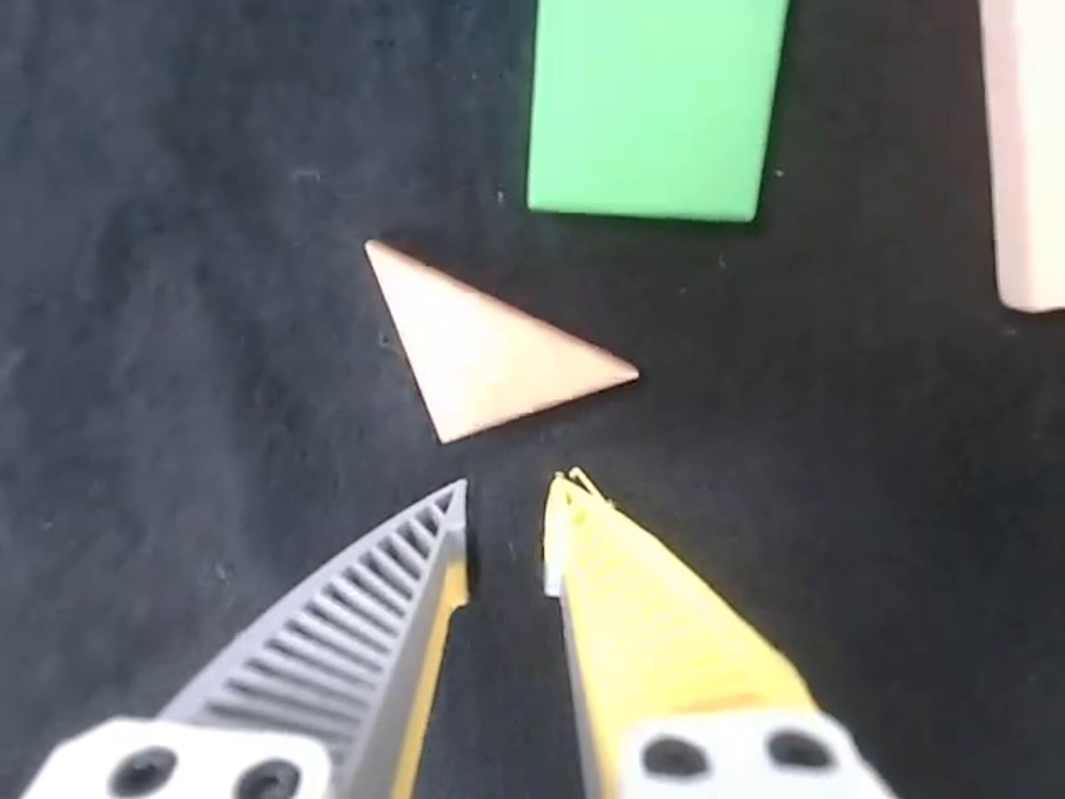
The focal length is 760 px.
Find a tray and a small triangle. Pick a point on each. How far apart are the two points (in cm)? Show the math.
Tray: pixel (1032, 150), depth: about 12.0 cm
Small triangle: pixel (491, 353), depth: about 12.9 cm
Offset in the image plane: about 9.2 cm
Depth offset = 12.9 - 12.0 = 0.9 cm
Straight-line distance = sqrt(offset in the image plane^2 + depth offset^2) = sqrt(9.2^2 + 0.9^2) = 9.2 cm
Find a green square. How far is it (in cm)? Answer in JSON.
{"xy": [653, 104], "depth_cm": 11.5}
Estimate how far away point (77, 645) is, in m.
0.15
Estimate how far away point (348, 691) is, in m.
0.08
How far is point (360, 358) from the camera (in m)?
0.14
